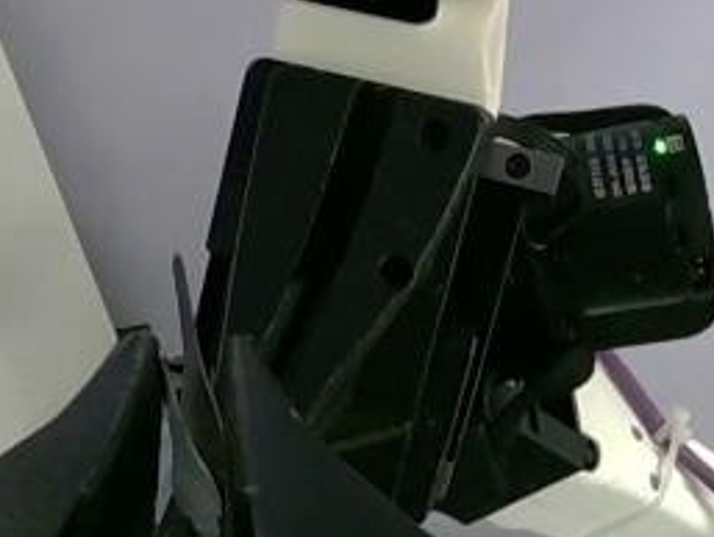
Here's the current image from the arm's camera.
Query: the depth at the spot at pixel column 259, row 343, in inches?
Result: 9.5 inches
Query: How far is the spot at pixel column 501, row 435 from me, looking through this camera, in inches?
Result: 14.6 inches
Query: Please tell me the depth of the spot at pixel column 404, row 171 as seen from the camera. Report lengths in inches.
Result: 9.7 inches
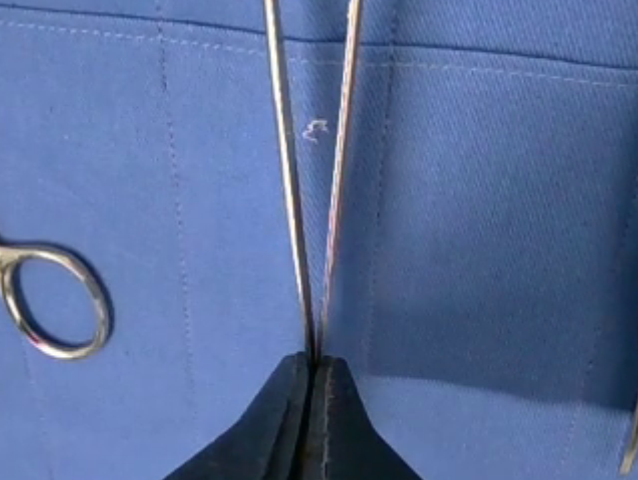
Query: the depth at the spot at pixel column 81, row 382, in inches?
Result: 7.1 inches
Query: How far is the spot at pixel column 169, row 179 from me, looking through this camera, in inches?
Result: 5.8 inches
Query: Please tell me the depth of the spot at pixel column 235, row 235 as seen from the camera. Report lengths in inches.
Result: 5.8 inches
